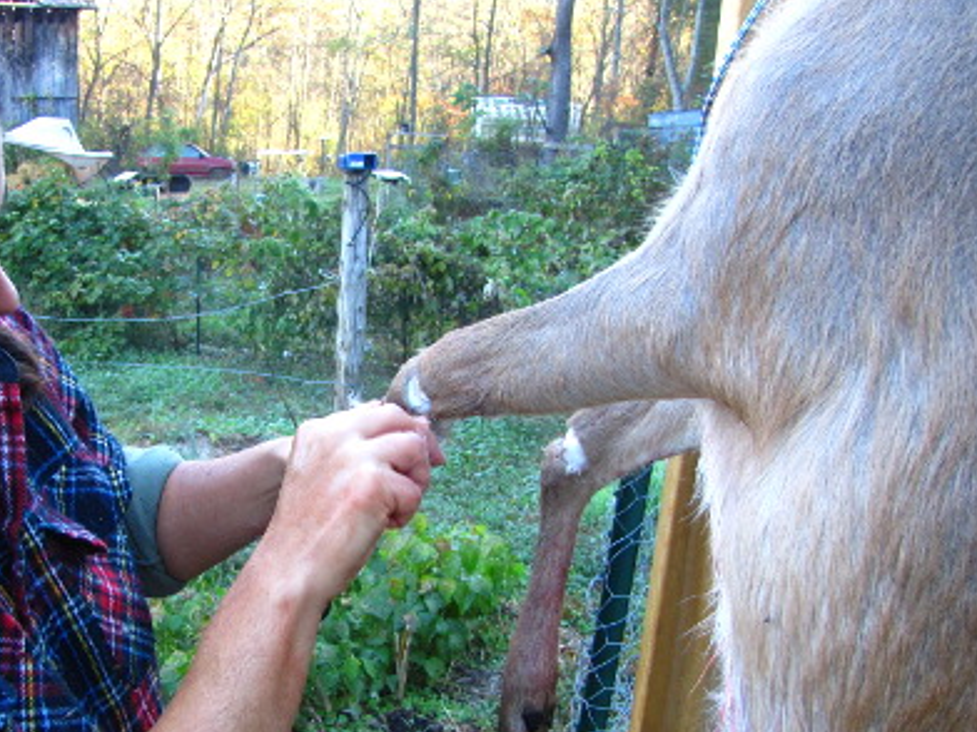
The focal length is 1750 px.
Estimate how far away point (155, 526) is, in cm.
180.4
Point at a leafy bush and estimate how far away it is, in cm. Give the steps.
Position in the image: (385, 616)
Endpoints: (163, 656), (522, 583)
Size in pixels = √((522 - 163)² + (656 - 583)²) = 366 px
Actual size ≈ 65.0 cm
Distance = focal length · actual size / size in pixels = 1750 · 65.0 / 366 = 310.8 cm
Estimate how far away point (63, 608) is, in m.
1.553
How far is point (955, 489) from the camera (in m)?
1.363
